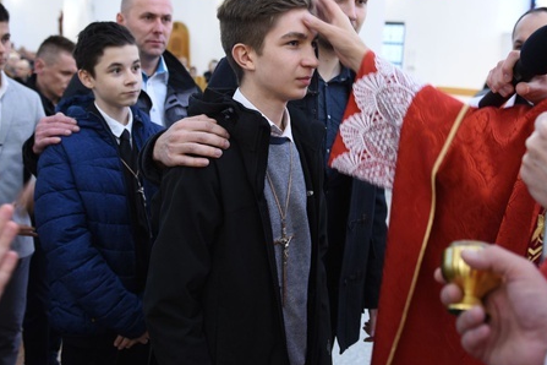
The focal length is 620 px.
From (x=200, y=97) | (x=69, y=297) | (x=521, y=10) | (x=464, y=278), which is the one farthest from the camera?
(x=521, y=10)

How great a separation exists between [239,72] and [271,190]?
41cm

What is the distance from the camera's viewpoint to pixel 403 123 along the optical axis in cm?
157

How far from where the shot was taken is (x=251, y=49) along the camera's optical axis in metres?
1.79

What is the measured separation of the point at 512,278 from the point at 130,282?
1.68m

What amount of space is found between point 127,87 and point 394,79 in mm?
1265

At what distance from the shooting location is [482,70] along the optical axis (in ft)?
51.9

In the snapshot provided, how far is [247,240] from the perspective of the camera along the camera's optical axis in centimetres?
165

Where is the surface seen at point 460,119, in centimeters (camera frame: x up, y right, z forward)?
(16, 46, 152)

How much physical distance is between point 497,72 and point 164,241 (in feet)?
3.20

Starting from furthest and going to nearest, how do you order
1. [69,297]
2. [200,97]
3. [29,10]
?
1. [29,10]
2. [69,297]
3. [200,97]

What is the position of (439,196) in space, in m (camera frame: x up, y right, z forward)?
(-0.03, 0.42, 1.57)

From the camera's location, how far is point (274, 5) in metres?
1.74

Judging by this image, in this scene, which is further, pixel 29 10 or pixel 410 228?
pixel 29 10

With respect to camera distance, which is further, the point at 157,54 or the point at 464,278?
the point at 157,54

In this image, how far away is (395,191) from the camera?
1.55 m

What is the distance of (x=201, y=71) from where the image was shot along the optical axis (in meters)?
16.2

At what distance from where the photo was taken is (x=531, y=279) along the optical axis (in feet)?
3.17

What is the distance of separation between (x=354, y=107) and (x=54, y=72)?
3.14 meters

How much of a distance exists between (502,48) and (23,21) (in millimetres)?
14575

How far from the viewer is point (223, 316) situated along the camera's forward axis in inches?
65.0

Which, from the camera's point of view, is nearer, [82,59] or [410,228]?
[410,228]

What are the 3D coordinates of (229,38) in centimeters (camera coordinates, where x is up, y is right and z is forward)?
(43, -13, 185)
